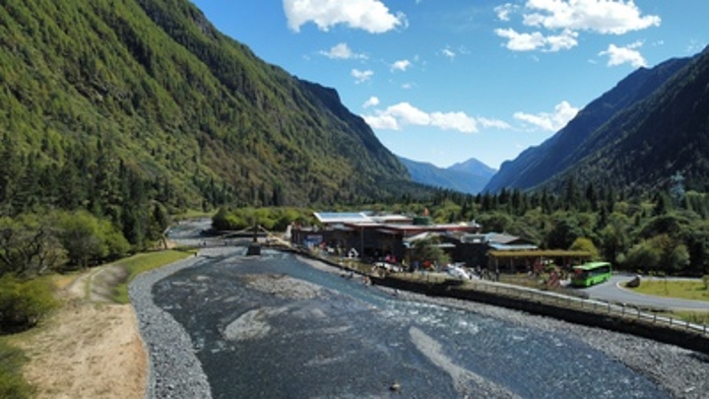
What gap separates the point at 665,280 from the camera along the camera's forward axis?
201 feet

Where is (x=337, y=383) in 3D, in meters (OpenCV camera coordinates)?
(-1.11, 11.82, 35.16)

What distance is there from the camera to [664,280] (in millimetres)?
61875

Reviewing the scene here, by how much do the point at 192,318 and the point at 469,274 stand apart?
37128 mm

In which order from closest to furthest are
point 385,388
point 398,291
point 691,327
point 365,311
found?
point 385,388
point 691,327
point 365,311
point 398,291

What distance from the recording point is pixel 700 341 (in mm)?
40438

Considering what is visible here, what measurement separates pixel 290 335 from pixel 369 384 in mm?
13762

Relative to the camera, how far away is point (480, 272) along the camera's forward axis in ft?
244

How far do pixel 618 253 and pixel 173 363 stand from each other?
63.0m

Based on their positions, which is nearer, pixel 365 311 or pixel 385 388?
pixel 385 388

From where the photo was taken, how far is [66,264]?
7138cm

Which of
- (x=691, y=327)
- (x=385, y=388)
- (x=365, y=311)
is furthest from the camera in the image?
(x=365, y=311)

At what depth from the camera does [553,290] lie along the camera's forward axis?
195 feet

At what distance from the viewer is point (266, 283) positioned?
7494cm

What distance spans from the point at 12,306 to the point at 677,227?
76.6m

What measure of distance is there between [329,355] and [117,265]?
49759 mm

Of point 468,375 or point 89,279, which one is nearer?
point 468,375

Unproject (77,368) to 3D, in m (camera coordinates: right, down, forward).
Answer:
(-17.47, 10.67, 34.53)

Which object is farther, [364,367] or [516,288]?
[516,288]

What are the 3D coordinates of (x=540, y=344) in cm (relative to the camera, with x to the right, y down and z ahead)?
(1502, 1172, 4434)

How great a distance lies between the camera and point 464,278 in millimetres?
69125

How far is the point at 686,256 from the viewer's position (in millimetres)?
66438

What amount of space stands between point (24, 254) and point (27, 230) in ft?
11.0
